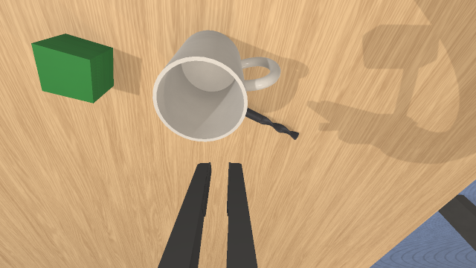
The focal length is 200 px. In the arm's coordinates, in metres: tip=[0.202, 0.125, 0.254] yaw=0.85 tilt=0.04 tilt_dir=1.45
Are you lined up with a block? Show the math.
Block: pixel (74, 67)
Spot straight below the gripper: (224, 68)
Error right in the picture ≈ -0.149 m
Error up in the picture ≈ 0.017 m
Picture right, in the arm's axes = (cos(yaw), sin(yaw)) = (cos(0.85), sin(0.85)) = (0.660, 0.751)
Picture up, in the arm's axes = (-sin(yaw), cos(yaw)) = (-0.751, 0.660)
Move = error right · picture right + error up · picture up = -0.149 · (0.660, 0.751) + 0.017 · (-0.751, 0.660) = (-0.111, -0.101) m
New position = tip + move = (0.202, 0.125) + (-0.111, -0.101) = (0.091, 0.024) m
Length of the move = √((-0.111)² + (-0.101)²) = 0.150 m
Lined up (within 0.02 m)? 0.150 ≥ 0.02, so no
